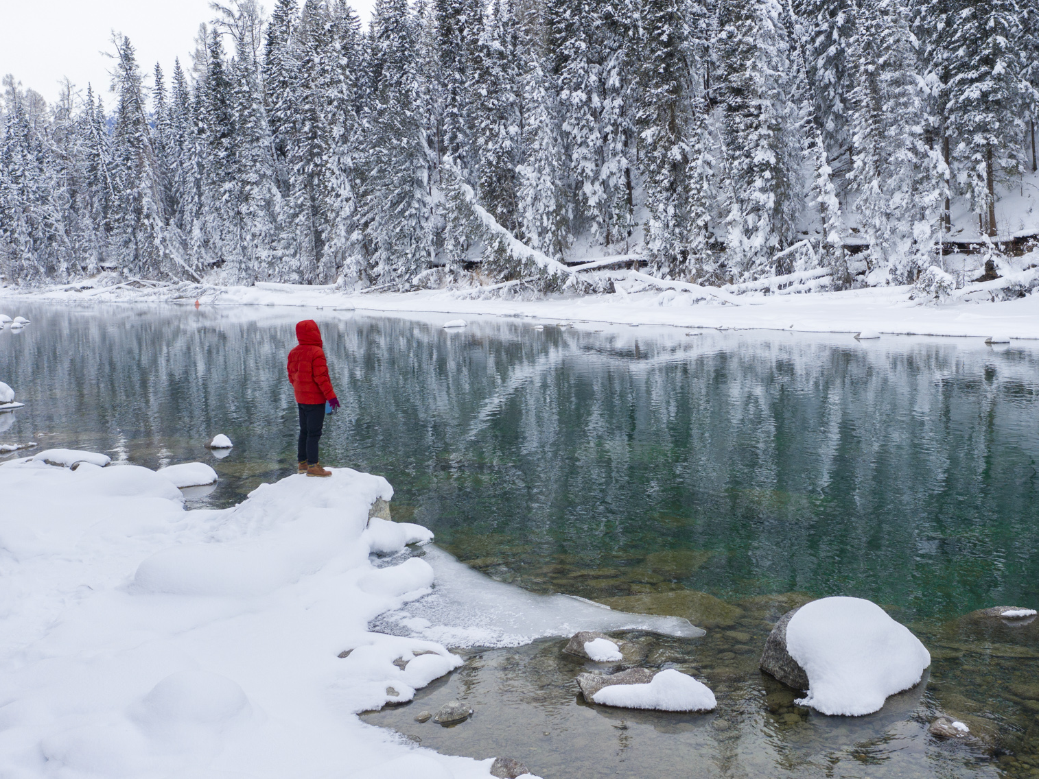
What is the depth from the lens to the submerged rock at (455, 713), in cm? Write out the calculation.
Edges: (436, 722), (469, 705)
Physical size across the line of sight ≈ 25.1 cm
Apparent size = √((469 − 436)² + (722 − 705)²) = 37 px
Focal length ≈ 750 px
Distance = focal length × physical size ÷ apparent size = 750 × 25.1 ÷ 37 = 508.8 cm
